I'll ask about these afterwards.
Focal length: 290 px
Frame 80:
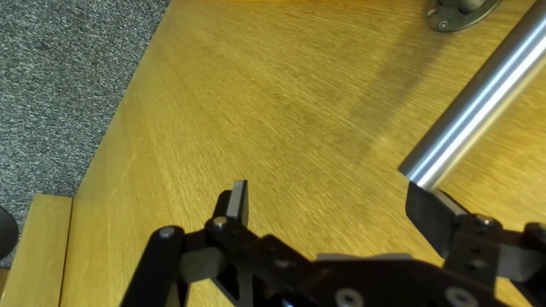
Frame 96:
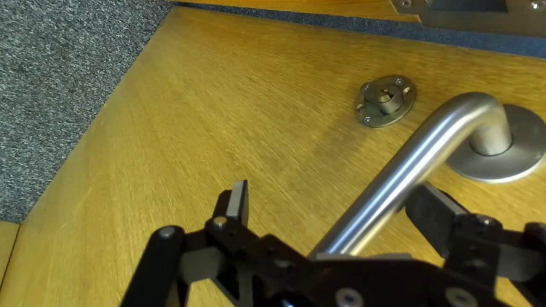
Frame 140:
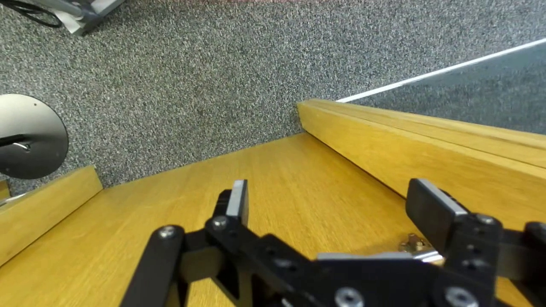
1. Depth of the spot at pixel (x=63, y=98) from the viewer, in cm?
115.7 cm
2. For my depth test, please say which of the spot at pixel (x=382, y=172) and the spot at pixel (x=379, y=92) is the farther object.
the spot at pixel (x=379, y=92)
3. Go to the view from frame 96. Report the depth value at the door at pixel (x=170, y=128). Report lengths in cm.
55.6 cm
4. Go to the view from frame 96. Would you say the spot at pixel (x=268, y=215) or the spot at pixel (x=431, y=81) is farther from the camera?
the spot at pixel (x=268, y=215)
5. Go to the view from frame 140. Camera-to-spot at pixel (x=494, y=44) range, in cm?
127.4 cm
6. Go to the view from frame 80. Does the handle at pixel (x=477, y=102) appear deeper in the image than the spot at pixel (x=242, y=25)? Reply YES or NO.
NO
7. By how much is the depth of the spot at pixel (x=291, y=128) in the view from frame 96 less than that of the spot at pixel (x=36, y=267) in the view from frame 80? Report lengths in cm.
44.0 cm
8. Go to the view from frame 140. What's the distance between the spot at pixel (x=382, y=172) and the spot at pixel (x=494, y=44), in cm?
116.7 cm
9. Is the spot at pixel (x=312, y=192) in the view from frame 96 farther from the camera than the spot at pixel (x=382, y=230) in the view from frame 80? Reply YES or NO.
YES
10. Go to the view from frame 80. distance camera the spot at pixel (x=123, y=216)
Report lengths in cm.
58.5 cm
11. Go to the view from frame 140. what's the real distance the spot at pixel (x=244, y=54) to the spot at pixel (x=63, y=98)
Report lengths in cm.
73.9 cm
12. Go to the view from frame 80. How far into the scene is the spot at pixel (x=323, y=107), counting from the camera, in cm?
26.5 cm
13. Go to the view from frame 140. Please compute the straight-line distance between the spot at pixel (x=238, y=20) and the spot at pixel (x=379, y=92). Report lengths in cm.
64.6 cm
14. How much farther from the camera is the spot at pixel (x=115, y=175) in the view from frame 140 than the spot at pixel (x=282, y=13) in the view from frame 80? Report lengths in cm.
87.3 cm
